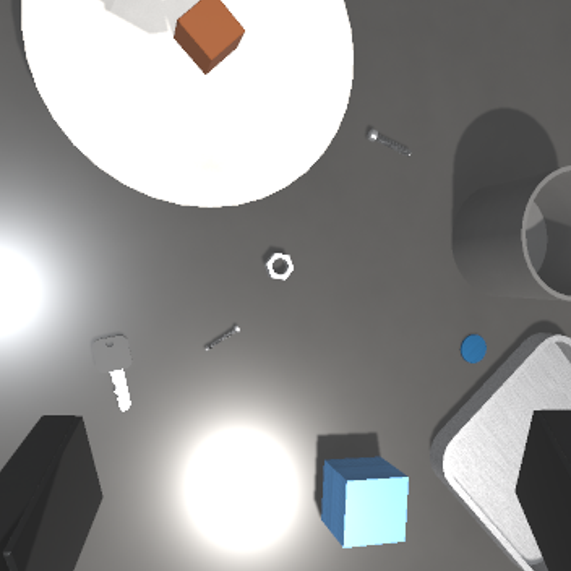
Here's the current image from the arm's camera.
The bolt seen at <223, 338> within 40 centimeters of the fingers' ends? Return a boolean. true
Measured only along the gripper's pointing direction, how far away from the fingertips is the bolt seen at <388, 143>? around 30.6 centimeters
left or right for the bolt seen at <388, 143> right
How far does the hand need to go straight ahead to be even with the nut? around 25.2 centimeters
my fingertips and the cube seen at <208, 33>: how far apart? around 28.4 centimeters
Measure the sideways offset of the key from the jaws. left by 11.8 centimeters
left or right of the gripper, the spot at <163, 503>? left
Must the end effector translate rightward to align with the block seen at <364, 502>? Return a boolean. true
